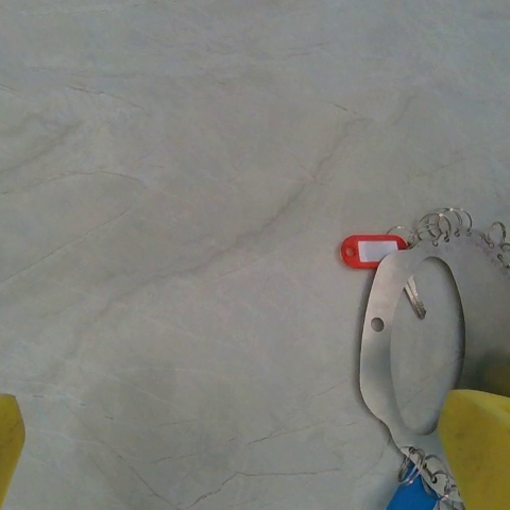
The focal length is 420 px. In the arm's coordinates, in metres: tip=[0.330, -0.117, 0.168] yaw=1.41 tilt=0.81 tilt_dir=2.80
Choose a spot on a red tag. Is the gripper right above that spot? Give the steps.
Red tag: at (371, 251)
Going straight down, the gripper lands at: (177, 407)
Offset right in the image ≈ 0.127 m
Offset up in the image ≈ 0.099 m
Image right, in the arm's axes = (cos(yaw), sin(yaw)) = (cos(1.41), sin(1.41)) = (0.160, 0.987)
Image up, in the arm's axes = (-sin(yaw), cos(yaw)) = (-0.987, 0.160)
Move = offset right · image right + offset up · image up = 0.127 · (0.160, 0.987) + 0.099 · (-0.987, 0.160) = (-0.077, 0.141) m
Goal = tip + move = (0.330, -0.117) + (-0.077, 0.141) = (0.253, 0.024) m
Distance to move = √((-0.077)² + 0.141²) = 0.161 m
Lined up (within 0.02 m)? 0.161 ≥ 0.02, so no
